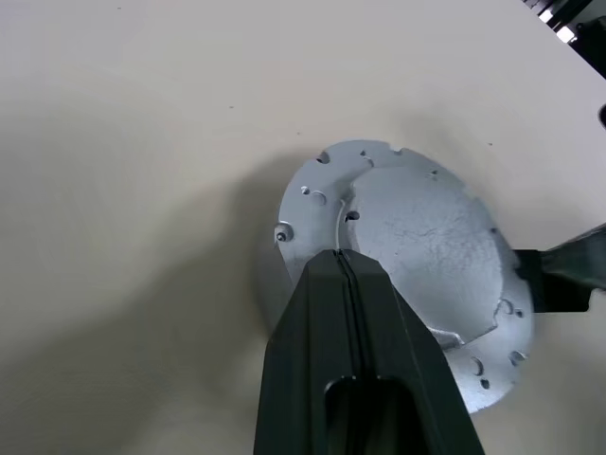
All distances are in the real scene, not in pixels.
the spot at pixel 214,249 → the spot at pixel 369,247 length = 5.1 centimetres
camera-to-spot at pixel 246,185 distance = 14.0 centimetres
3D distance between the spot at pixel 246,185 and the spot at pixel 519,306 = 10.5 centimetres
